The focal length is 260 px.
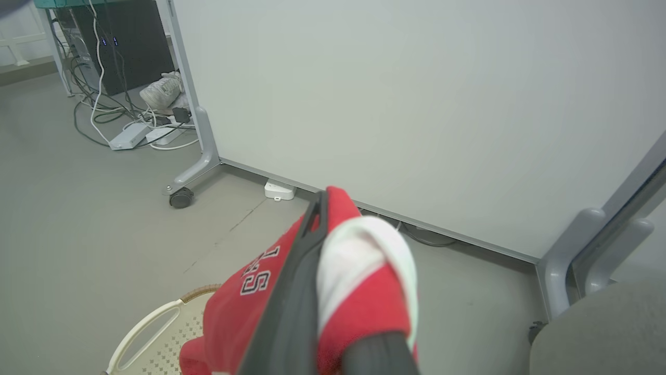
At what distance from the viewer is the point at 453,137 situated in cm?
47.8

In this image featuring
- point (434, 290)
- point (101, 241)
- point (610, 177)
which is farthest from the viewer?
point (101, 241)

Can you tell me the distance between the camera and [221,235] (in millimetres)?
660

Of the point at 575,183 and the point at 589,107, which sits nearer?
the point at 589,107

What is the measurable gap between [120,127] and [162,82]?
0.900 ft

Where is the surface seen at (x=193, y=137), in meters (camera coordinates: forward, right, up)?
(1.071, -0.582, 0.206)

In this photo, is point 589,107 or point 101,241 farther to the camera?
point 101,241

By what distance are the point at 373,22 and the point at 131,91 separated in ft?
4.747

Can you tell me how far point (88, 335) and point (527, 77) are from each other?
35.06 inches

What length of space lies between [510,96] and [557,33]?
98mm

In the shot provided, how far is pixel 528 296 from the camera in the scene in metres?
0.556

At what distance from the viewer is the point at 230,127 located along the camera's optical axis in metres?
0.717

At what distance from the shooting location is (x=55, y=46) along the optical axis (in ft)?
3.847

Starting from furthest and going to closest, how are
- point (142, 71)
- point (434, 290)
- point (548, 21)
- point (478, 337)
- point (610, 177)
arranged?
point (142, 71) → point (434, 290) → point (478, 337) → point (610, 177) → point (548, 21)

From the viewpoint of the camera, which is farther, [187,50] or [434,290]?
[187,50]

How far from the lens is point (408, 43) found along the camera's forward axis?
16.64 inches

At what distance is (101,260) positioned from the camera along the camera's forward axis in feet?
1.920

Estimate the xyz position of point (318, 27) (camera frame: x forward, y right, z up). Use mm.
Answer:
(469, -24, 293)

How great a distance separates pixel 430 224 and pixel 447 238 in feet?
0.348

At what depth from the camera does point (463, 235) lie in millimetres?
589

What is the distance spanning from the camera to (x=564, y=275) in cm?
50.6

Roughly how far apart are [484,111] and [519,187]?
0.550 feet

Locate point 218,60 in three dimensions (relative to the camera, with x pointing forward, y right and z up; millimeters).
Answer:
(606, -271, 301)
